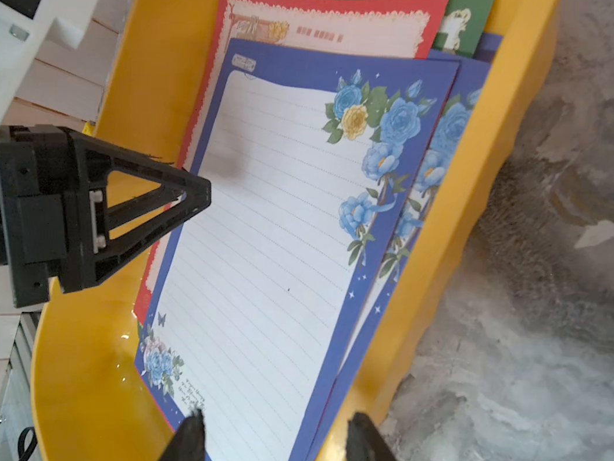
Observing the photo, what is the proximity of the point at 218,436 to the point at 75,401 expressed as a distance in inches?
5.14

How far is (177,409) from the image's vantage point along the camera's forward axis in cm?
26.4

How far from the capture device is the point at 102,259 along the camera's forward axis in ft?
0.57

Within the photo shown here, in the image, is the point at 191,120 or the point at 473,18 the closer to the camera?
the point at 473,18

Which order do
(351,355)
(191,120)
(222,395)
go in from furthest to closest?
(191,120), (222,395), (351,355)

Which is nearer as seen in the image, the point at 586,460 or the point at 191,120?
the point at 586,460

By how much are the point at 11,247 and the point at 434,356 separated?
177 mm

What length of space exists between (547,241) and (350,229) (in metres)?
0.08

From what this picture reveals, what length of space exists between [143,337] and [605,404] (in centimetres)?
28.2

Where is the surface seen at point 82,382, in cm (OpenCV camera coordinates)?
(-17.5, 11.0, 29.6)

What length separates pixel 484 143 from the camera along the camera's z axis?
3.93 inches

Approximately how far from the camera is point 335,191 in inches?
7.85

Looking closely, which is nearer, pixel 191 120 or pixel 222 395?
pixel 222 395

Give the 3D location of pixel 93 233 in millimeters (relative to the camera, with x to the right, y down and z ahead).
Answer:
(-94, 1, 164)

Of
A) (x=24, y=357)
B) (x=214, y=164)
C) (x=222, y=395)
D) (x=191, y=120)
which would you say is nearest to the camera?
(x=222, y=395)

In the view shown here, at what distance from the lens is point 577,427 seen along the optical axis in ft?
0.47

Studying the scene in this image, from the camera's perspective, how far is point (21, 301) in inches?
5.94

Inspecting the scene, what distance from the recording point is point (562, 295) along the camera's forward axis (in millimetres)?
148

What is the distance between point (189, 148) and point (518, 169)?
21.5 centimetres

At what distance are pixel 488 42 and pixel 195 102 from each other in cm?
20.1

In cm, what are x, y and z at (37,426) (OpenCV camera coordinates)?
(-18.7, 12.7, 26.2)

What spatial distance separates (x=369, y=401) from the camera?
115mm

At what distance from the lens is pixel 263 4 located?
244mm
